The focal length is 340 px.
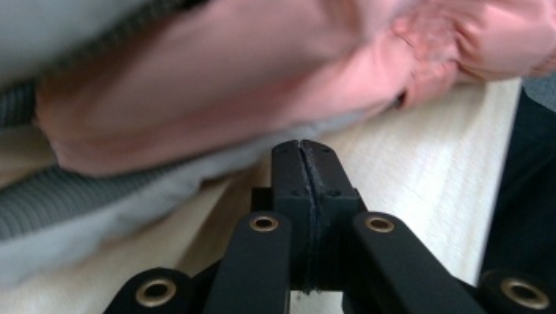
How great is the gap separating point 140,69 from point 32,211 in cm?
4.9

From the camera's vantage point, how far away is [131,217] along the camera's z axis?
103mm

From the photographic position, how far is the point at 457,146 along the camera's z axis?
142 millimetres

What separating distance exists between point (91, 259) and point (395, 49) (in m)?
0.13

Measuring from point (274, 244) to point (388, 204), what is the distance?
77 mm

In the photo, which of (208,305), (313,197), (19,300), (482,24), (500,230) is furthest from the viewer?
(500,230)

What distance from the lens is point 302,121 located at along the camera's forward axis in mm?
100

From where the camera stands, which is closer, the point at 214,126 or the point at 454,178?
the point at 214,126

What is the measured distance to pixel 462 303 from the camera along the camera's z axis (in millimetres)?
52

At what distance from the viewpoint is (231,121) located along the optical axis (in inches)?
4.12

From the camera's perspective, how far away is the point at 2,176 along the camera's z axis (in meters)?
0.11

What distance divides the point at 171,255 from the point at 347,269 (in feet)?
0.20

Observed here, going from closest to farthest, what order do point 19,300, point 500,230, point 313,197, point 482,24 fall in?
point 313,197, point 19,300, point 482,24, point 500,230

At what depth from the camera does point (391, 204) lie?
12.9 cm

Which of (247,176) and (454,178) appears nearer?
(247,176)

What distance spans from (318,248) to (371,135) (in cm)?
7.2

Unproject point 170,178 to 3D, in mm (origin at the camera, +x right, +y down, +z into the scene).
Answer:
(-34, 7, 107)

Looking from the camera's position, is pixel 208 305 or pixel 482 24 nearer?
pixel 208 305

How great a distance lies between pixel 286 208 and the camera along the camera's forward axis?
7.9cm

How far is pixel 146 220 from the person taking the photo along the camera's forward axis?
110mm

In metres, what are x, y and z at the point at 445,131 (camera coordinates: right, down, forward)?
(0.070, -0.011, 0.144)

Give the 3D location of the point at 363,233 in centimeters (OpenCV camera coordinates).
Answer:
(1.7, 1.5, 6.9)

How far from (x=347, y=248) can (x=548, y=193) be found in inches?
8.13
